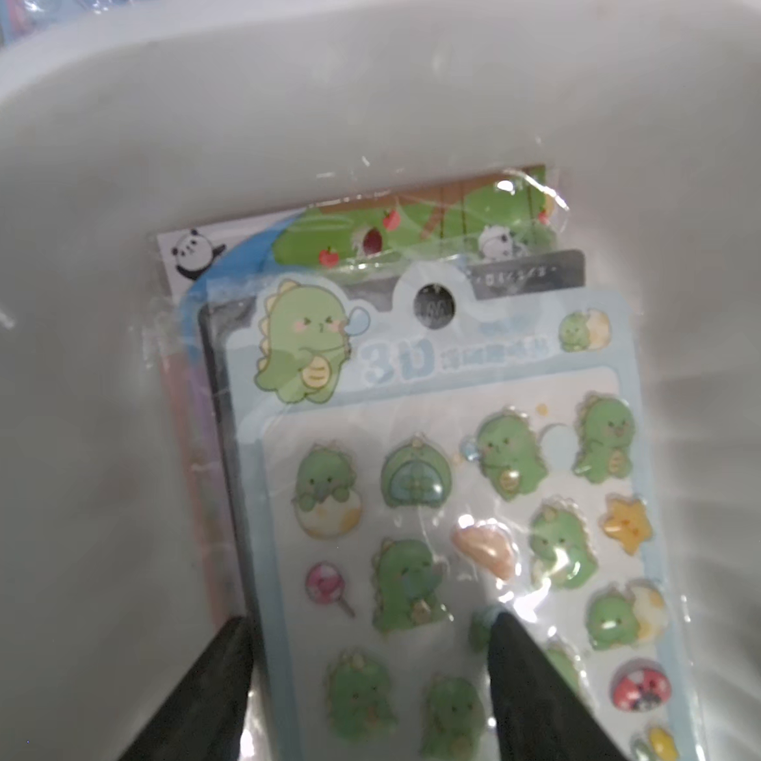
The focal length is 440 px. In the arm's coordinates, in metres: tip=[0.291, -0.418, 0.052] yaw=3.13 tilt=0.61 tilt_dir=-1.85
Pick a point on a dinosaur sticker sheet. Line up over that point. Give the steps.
Dinosaur sticker sheet: pixel (446, 472)
Spot straight below the gripper: (367, 636)
Gap right in the picture: about 0.013 m
Gap up in the picture: about 0.033 m
Picture right, in the arm's axes = (cos(yaw), sin(yaw)) = (cos(3.13), sin(3.13)) = (-1.000, 0.012)
Picture up, in the arm's axes = (-sin(yaw), cos(yaw)) = (-0.012, -1.000)
Move = gap right * picture right + gap up * picture up = 0.013 * (-1.000, 0.012) + 0.033 * (-0.012, -1.000) = (-0.013, -0.033) m
Target = tip + move = (0.291, -0.418) + (-0.013, -0.033) = (0.278, -0.451) m
Length of the move = sqrt((-0.013)^2 + (-0.033)^2) = 0.035 m
Lined up to begin with (within 0.02 m)? 0.035 >= 0.02, so no
